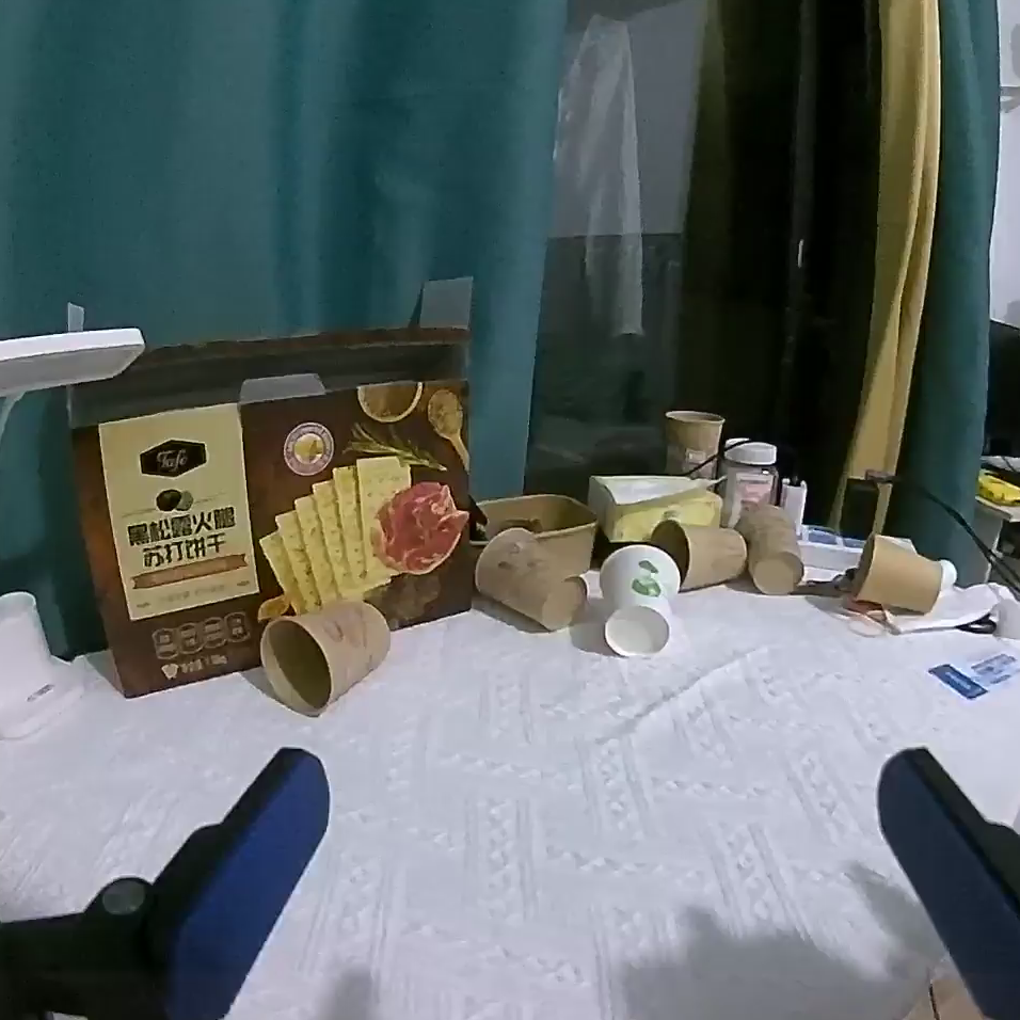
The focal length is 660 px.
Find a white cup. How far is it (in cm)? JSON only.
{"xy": [640, 579], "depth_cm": 54.9}
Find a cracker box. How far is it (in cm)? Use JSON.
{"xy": [249, 483], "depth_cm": 43.8}
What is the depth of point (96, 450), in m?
0.35
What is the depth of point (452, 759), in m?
0.41
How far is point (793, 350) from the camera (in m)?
1.23
